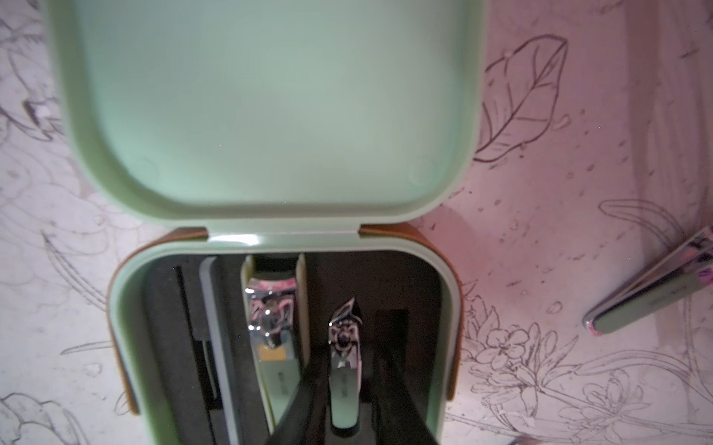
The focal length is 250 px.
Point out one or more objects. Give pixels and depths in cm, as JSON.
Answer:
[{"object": "open case", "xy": [453, 326], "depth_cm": 8.1}, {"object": "clipper", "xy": [343, 338], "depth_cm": 8.5}]

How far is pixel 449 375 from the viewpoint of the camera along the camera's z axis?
0.087 metres

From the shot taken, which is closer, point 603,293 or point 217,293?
point 217,293

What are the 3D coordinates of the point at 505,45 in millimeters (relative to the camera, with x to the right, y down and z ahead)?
(48, -50, 77)

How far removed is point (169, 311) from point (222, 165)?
1.92 inches

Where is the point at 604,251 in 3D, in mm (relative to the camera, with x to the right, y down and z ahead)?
(101, 13, 100)

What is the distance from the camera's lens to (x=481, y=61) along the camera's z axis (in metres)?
0.076

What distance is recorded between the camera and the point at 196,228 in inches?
2.88

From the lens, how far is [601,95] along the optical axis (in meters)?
0.083

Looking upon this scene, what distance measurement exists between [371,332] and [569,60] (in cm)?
10.6

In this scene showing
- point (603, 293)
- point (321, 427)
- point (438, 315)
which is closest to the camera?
point (321, 427)

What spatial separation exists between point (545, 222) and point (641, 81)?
0.166 feet

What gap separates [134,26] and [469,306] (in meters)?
0.139

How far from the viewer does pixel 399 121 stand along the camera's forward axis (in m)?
0.076

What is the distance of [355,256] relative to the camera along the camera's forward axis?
0.257 ft

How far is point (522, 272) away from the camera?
3.94 inches

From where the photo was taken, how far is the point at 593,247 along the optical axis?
99 millimetres

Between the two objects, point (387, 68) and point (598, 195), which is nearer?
point (387, 68)
